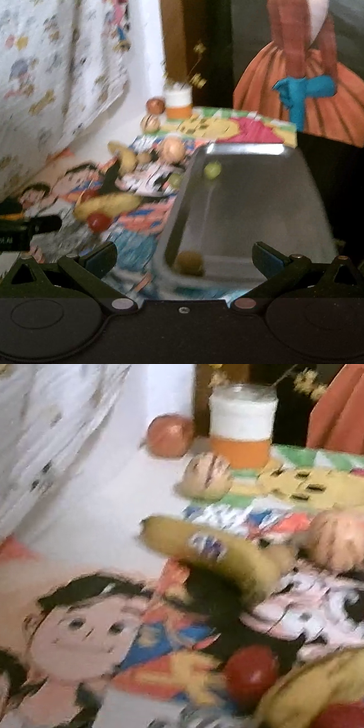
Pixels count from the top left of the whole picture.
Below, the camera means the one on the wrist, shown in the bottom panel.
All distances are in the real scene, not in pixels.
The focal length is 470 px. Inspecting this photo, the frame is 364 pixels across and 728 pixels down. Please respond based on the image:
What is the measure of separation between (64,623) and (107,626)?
0.030 m

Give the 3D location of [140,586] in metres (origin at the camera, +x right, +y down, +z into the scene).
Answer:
(-0.031, 0.029, 0.343)

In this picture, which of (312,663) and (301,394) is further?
(301,394)

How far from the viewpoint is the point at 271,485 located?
0.560 meters

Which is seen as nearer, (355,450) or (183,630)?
(183,630)

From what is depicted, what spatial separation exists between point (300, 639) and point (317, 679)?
0.252ft

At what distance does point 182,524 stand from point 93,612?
0.345ft

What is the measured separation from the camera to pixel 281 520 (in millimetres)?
442

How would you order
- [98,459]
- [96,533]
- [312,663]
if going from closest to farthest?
[312,663] → [96,533] → [98,459]

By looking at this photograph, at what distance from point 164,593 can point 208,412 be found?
0.413 m

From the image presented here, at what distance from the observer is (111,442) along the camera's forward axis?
1.872ft

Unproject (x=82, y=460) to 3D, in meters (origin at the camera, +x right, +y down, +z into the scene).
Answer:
(-0.109, -0.093, 0.499)

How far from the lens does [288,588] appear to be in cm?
34.4

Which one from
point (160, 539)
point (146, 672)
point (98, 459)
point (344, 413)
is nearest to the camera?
point (146, 672)

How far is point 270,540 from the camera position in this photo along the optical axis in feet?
1.377

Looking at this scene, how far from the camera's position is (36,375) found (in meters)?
0.345

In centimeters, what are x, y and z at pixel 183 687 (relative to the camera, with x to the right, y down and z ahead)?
(0.0, 7.6, 24.6)

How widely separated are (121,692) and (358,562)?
219 millimetres

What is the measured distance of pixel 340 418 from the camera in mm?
836

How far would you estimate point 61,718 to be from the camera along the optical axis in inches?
8.94

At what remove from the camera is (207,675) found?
0.255 meters

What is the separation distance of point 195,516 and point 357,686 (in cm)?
26.6

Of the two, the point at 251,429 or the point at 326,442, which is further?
the point at 326,442
